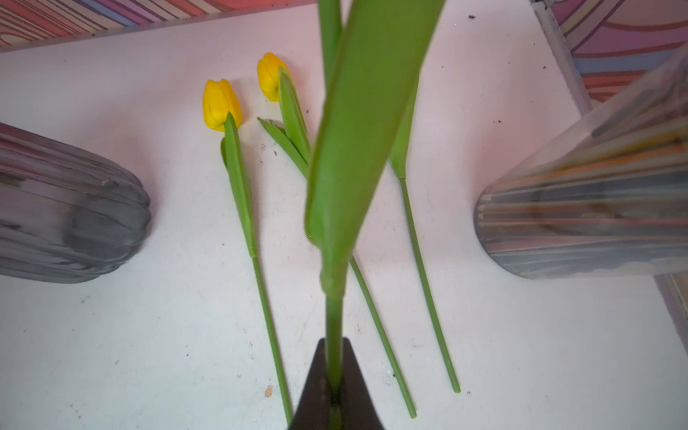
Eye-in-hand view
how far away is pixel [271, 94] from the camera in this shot 24.9 centimeters
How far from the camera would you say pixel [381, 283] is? 20.3 centimeters
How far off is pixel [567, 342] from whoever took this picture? 18.2 centimeters
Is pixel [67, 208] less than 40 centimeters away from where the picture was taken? yep
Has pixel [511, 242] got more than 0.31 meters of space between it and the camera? nope
